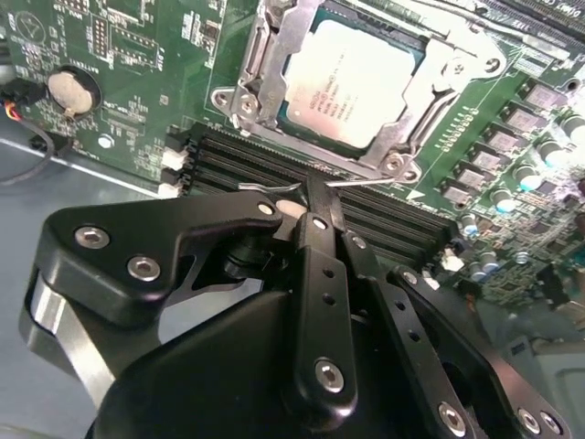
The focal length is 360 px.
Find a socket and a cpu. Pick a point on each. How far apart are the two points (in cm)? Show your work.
Socket: pixel (263, 64), depth ≈ 14.4 cm
Cpu: pixel (352, 82), depth ≈ 14.2 cm
Difference across the image ≈ 3.6 cm
Depth difference = 14.4 - 14.2 = 0.2 cm
Straight-line distance = √(difference across the image² + depth difference²) = √(3.6² + 0.2²) = 3.6 cm
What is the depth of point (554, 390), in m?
0.166
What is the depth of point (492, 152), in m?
0.156
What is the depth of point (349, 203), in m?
0.190
